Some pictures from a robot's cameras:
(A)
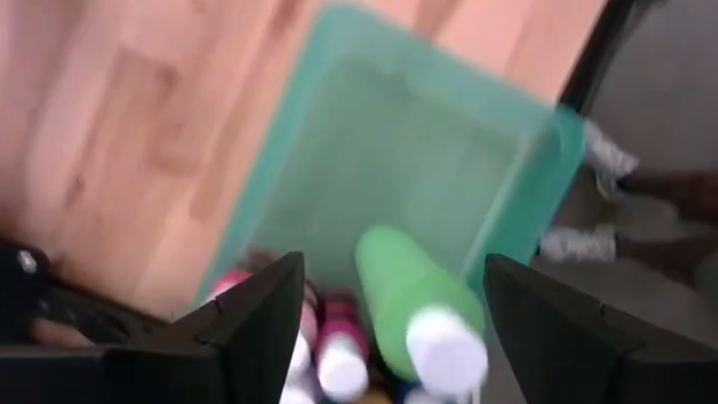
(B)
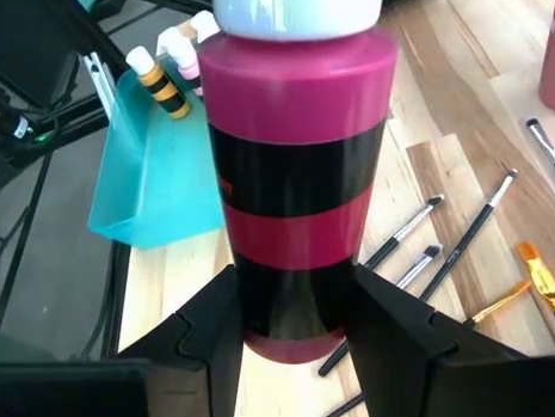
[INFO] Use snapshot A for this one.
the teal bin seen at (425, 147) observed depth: 11.7 inches
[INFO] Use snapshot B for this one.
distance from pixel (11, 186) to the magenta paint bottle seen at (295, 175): 111.2 inches
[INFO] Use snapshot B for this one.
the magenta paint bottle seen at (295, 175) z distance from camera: 2.5 inches
